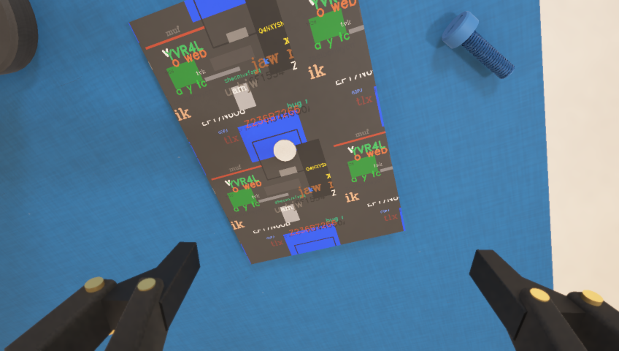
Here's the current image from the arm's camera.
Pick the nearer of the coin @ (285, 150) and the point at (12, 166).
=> The coin @ (285, 150)
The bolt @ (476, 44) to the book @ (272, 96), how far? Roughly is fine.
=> 15 cm
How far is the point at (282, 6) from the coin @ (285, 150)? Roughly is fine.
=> 10 cm
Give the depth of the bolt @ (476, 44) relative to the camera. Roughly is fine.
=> 21 cm
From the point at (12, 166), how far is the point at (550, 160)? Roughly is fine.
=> 163 cm
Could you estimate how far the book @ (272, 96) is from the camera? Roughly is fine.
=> 23 cm
